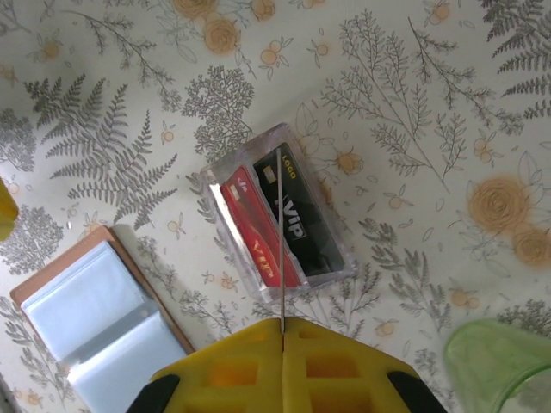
[request] Of the two, the surface at (116, 220) and the black card at (301, 219), which one is farther back?
[reply] the surface at (116, 220)
[request] If you stretched a string from the surface at (516, 79) straight to the red card at (254, 232), how long would it be?
[reply] ~22.8 cm
[request] Give the 3D distance separating the surface at (14, 83) and the black card at (301, 219).
[reply] ~27.3 cm
[request] Please report the distance between the lens and the surface at (531, 183).
[reply] ~25.3 cm
[request] How far is the surface at (287, 89) from the surface at (116, 220)?
[reply] ~17.7 cm
[request] How far is the red card at (254, 232) from where the picture was taken?
[reply] ~24.0 cm
[request] How much distance separates the camera from the surface at (516, 79)?
[reply] ~25.1 cm
[request] What's the spatial distance between the surface at (234, 47) and the surface at (506, 38)?
[reply] ~20.8 cm
